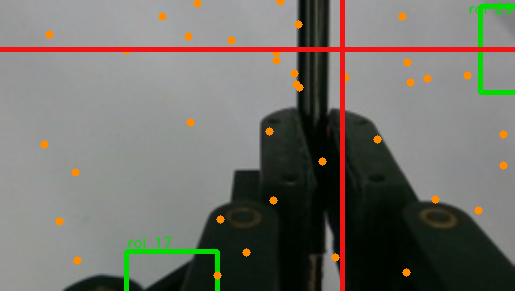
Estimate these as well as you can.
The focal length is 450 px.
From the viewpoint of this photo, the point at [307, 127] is 8.8 cm away.
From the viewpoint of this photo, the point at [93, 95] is 21.5 cm away.
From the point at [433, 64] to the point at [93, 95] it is 16.2 cm.
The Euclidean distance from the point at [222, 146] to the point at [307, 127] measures 12.2 cm.
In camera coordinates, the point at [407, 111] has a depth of 20.2 cm.
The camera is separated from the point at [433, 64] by 20.4 cm.
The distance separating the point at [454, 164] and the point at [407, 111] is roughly 3.1 cm.
